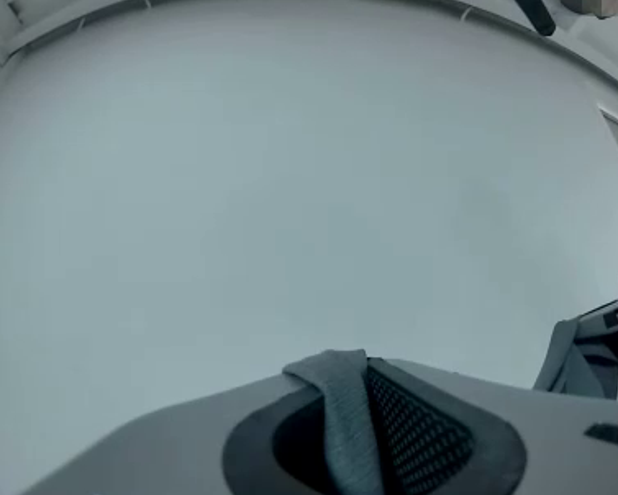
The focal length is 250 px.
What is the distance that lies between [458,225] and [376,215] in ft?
0.82

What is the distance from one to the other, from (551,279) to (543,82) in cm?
111.5

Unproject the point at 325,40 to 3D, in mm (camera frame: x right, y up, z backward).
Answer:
(34, 845, -823)

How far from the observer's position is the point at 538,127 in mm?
708

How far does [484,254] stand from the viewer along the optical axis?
604 mm

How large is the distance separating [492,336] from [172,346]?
2.732 feet

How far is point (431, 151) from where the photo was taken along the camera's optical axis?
2.250 feet

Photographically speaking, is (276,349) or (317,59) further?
(317,59)

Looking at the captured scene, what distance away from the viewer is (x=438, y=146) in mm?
690

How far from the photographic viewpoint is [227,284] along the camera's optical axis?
61.2 centimetres

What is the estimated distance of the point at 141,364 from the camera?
1.856 feet

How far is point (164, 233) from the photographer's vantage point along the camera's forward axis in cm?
64.7

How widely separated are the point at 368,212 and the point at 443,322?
356 millimetres

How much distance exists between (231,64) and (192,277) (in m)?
0.78

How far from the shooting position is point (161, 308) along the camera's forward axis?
0.60 m

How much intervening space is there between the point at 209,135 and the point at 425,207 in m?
0.69

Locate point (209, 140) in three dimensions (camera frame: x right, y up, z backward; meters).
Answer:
(-0.315, 0.322, -0.714)

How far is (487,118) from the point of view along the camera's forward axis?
71.7 centimetres

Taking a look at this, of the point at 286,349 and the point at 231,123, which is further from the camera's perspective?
the point at 231,123

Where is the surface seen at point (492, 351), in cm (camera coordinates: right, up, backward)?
(48.8, -29.9, -53.8)
